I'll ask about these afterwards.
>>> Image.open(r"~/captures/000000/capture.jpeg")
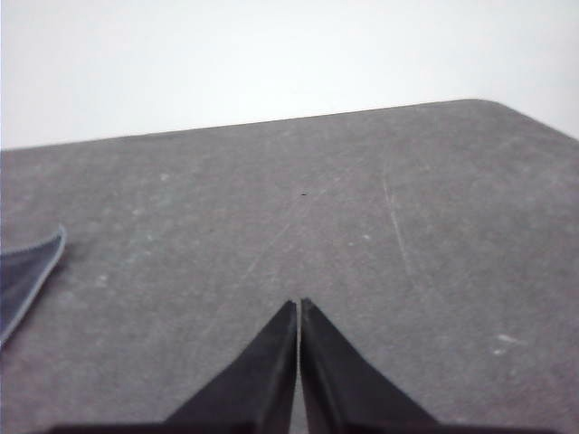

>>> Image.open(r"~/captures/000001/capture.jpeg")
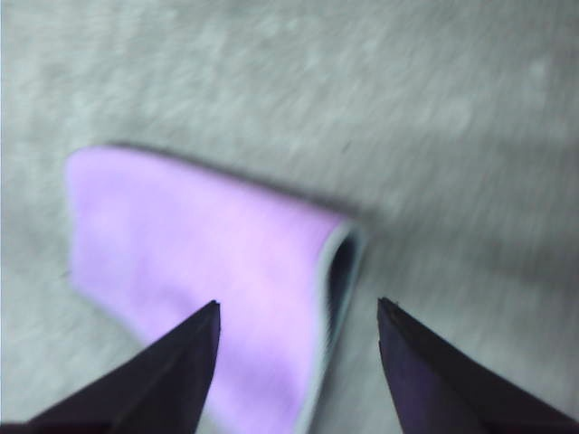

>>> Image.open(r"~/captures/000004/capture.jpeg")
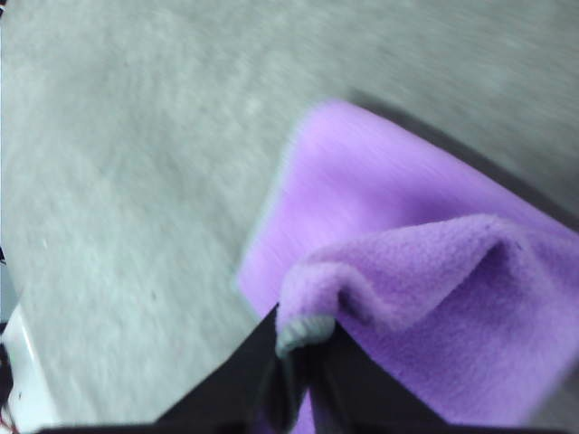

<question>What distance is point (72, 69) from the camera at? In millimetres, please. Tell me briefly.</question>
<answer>Roughly 378 millimetres from the viewpoint.</answer>
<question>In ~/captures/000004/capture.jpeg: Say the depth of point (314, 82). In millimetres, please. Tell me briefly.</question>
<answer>205 millimetres, roughly.</answer>
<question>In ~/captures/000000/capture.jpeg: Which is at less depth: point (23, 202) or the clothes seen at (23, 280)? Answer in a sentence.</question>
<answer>The clothes seen at (23, 280) sit closer.</answer>
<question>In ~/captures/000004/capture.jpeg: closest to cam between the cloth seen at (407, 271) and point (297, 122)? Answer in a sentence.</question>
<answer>The cloth seen at (407, 271) is nearer.</answer>
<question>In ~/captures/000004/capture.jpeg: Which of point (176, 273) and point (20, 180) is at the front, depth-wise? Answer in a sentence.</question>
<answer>Point (176, 273) is the nearer one.</answer>
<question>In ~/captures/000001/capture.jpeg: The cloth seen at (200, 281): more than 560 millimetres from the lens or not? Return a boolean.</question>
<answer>False</answer>
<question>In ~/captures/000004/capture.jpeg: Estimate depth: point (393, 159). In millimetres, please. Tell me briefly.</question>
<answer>Around 159 millimetres.</answer>
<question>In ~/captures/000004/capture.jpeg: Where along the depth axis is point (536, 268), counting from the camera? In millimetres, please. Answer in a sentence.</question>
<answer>It's roughly 124 millimetres from the lens.</answer>
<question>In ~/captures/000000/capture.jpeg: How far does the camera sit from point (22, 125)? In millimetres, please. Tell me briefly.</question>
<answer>Close to 665 millimetres.</answer>
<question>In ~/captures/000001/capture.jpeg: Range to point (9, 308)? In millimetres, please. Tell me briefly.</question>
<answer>Close to 403 millimetres.</answer>
